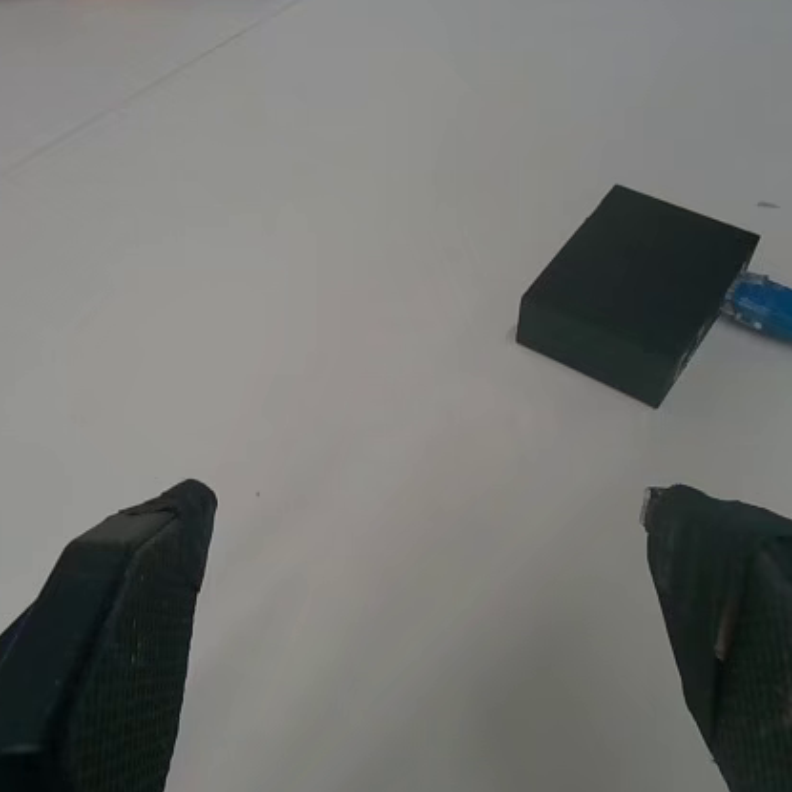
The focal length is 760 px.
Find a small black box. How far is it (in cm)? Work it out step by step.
Pixel: (621, 310)
Opposite edges: (561, 250), (710, 325)
Apparent size = √((710 − 561)² + (325 − 250)²) = 167 px
True size ≈ 4.4 cm
Depth = focal length × true size / apparent size = 760 × 4.4 / 167 = 20.0 cm
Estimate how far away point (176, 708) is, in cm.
8.7
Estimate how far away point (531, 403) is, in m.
0.20
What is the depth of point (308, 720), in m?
0.14
